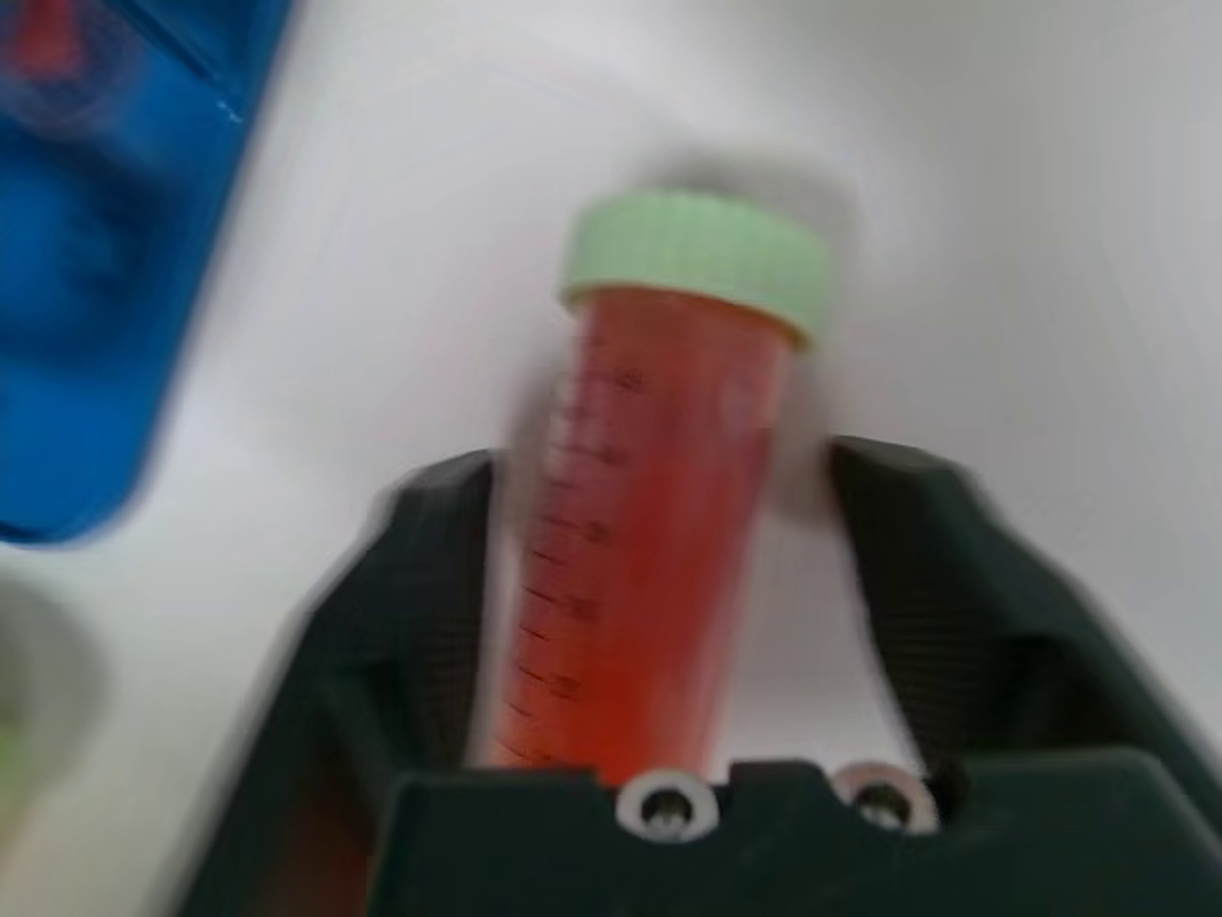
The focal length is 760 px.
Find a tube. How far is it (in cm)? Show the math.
Location: (659, 516)
Opposite edges: (537, 467), (759, 507)
Size in the image = √((759 − 537)² + (507 − 467)²) = 226 px
True size ≈ 2.8 cm
Distance from the camera = focal length × true size / size in the image = 760 × 2.8 / 226 = 9.4 cm
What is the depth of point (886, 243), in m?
0.107
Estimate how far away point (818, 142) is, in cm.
10.9
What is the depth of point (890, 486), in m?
0.089
